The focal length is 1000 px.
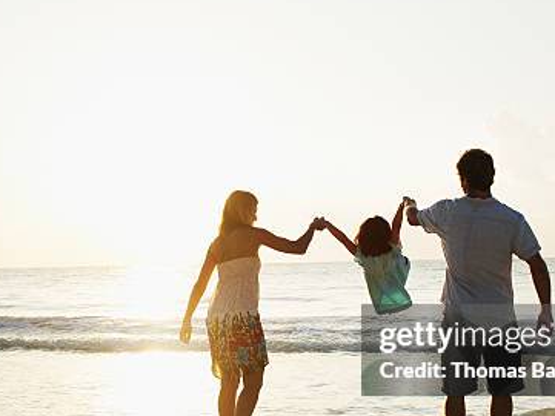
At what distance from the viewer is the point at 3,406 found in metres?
10.4

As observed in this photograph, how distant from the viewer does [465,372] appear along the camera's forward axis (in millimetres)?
6527

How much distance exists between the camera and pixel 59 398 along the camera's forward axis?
11.0m

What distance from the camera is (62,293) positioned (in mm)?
44411

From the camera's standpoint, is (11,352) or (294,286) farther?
(294,286)

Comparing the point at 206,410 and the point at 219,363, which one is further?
the point at 206,410

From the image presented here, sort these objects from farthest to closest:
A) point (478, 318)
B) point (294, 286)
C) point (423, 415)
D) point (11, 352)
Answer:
point (294, 286) → point (11, 352) → point (423, 415) → point (478, 318)

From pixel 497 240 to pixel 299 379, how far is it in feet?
21.8

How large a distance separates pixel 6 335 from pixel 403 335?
9.41 m

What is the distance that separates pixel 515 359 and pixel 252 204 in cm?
216

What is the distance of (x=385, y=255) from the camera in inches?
284

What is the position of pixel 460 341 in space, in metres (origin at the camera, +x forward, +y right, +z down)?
(6.49, 1.19, 0.87)

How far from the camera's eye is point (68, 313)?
1204 inches

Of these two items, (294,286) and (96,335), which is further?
(294,286)

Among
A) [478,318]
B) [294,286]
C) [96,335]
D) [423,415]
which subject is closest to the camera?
[478,318]

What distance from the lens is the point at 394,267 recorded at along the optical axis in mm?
7211

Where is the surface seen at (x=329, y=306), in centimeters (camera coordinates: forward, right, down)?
(3196, 167, 316)

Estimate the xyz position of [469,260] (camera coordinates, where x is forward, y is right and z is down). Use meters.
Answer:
(6.44, 1.24, 0.34)

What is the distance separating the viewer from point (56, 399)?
1086 centimetres

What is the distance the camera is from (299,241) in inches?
277

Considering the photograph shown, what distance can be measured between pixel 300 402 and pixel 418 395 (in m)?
1.32

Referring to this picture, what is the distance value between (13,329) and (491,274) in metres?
21.3

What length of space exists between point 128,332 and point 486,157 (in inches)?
708
